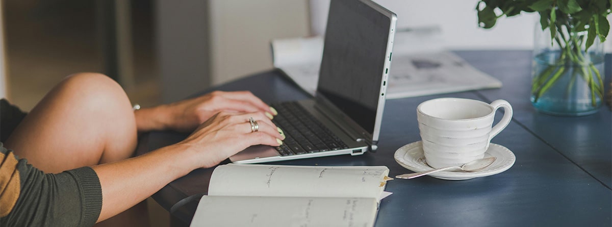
### Between the glass vase at (566, 72) and the white coffee cup at (458, 128), which is nearer the lens?
the white coffee cup

### Between the open magazine page at (405, 65) and the metal spoon at (464, 168), which is nearer the lens?
the metal spoon

### Report the longest visible dimension of the notebook page at (297, 181). In m, please. Roughly is fine.
0.2 meters

